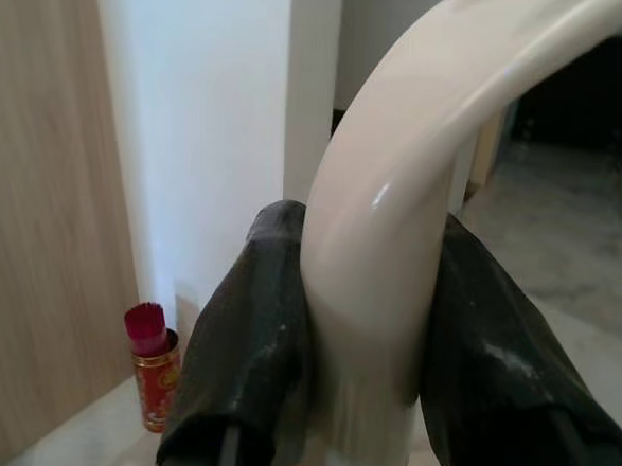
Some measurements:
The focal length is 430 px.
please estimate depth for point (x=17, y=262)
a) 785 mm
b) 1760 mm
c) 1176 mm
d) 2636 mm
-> a
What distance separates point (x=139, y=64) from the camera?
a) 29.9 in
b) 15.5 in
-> a
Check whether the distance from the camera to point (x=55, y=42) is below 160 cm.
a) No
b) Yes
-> b
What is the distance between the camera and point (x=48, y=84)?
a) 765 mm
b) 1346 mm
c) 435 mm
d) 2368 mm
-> a
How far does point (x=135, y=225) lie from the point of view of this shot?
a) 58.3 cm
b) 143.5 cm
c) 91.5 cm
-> c
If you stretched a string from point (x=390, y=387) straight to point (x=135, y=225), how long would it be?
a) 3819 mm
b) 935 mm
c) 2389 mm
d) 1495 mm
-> b
